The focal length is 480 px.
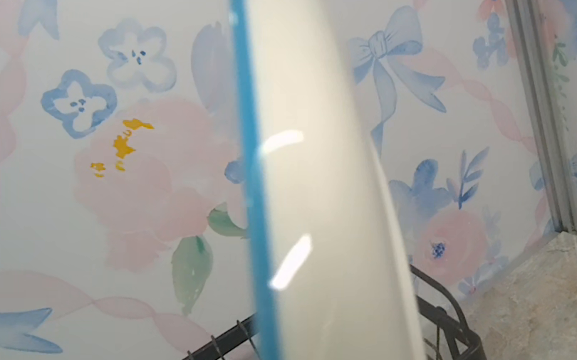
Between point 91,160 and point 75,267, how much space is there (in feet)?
0.357

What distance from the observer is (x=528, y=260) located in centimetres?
71.6

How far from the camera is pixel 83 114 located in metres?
0.560

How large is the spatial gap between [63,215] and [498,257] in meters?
0.619

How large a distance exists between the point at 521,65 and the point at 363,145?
29.51 inches

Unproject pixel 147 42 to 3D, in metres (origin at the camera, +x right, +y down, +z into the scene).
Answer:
(-0.141, -0.135, 0.569)

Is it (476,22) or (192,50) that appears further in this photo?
(476,22)

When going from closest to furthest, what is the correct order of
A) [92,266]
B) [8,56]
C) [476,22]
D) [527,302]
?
[8,56]
[92,266]
[527,302]
[476,22]

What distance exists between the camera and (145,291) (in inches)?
23.47

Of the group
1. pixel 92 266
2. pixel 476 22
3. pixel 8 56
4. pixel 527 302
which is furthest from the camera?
pixel 476 22

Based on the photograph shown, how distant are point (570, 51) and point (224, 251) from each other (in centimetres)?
56.1

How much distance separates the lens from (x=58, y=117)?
0.555 metres

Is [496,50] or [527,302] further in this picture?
[496,50]

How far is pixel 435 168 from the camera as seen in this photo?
69.8 cm

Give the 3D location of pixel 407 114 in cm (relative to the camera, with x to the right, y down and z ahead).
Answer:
(17.2, -8.6, 67.3)

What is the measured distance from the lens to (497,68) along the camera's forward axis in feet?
2.325

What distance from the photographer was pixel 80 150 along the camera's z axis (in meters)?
0.562

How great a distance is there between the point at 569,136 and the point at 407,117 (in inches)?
11.68

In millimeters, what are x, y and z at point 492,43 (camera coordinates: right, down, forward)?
(315, -198, 701)

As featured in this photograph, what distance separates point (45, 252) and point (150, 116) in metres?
0.168

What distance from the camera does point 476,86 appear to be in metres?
0.701

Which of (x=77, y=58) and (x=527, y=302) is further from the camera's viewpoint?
(x=527, y=302)

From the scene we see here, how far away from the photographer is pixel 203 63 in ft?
1.930
